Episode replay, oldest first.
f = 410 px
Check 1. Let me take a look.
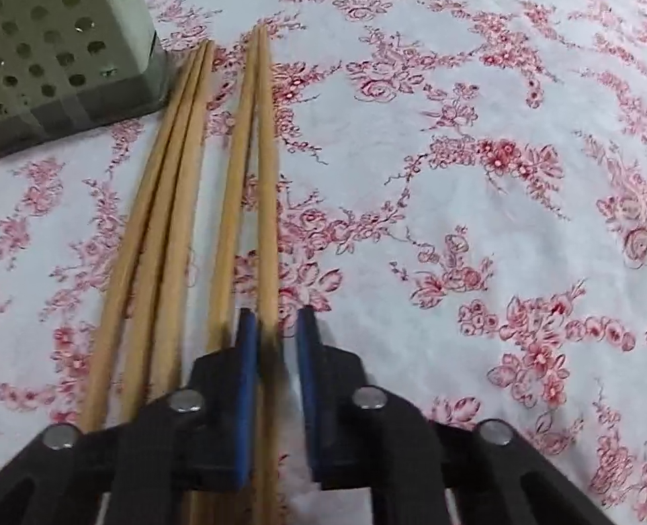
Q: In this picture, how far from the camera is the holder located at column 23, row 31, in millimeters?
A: 129 millimetres
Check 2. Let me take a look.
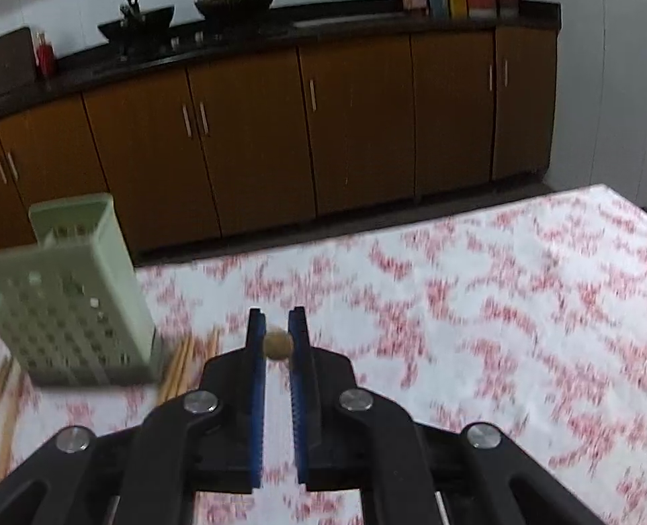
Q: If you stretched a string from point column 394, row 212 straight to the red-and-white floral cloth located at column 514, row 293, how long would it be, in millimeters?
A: 1372 millimetres
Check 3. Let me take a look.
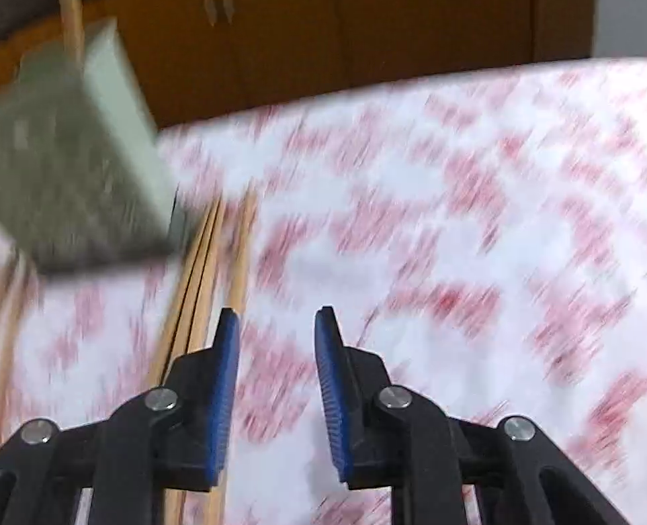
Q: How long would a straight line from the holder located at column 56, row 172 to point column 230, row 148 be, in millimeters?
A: 168 millimetres
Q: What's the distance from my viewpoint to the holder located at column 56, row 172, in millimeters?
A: 195 millimetres
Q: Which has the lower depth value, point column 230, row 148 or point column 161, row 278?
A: point column 161, row 278
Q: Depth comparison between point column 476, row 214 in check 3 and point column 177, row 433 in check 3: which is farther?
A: point column 476, row 214 in check 3
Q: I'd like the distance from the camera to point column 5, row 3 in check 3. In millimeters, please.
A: 1179 millimetres
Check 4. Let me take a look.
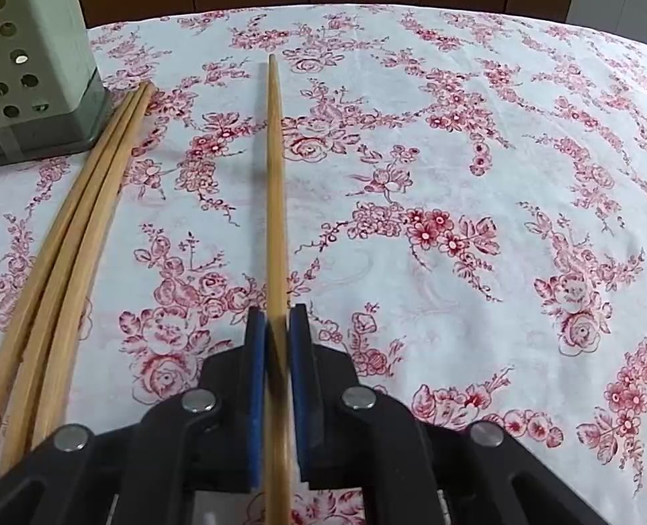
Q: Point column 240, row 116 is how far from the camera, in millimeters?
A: 198 millimetres
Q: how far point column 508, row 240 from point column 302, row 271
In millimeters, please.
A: 87 millimetres
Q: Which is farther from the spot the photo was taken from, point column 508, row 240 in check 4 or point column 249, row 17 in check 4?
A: point column 249, row 17 in check 4
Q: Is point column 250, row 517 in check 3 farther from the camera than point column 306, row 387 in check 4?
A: yes
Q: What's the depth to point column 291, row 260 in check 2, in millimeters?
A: 437 millimetres
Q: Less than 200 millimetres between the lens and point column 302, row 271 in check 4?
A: yes
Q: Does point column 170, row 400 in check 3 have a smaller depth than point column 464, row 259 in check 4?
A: yes
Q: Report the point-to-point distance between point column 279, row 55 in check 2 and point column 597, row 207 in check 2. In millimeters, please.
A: 1121 millimetres
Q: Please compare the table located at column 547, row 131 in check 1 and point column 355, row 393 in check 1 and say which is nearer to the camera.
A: point column 355, row 393 in check 1
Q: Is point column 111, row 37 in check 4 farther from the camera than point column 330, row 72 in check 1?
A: yes
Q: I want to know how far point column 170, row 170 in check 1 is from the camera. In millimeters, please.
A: 163 millimetres
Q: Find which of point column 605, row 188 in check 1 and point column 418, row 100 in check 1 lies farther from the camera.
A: point column 418, row 100 in check 1
